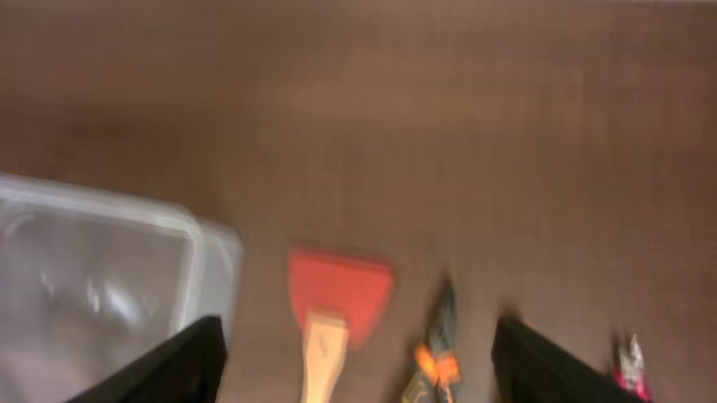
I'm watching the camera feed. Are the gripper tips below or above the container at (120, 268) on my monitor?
The gripper tips appear below the container at (120, 268) in the picture.
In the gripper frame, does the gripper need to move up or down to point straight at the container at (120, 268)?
You'd move down.
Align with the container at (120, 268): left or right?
Pretty sure it's left.
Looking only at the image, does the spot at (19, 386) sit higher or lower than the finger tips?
In the image, the spot at (19, 386) appears lower than the finger tips.
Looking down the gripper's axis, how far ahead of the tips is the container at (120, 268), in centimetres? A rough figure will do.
24 cm in the pointing direction.
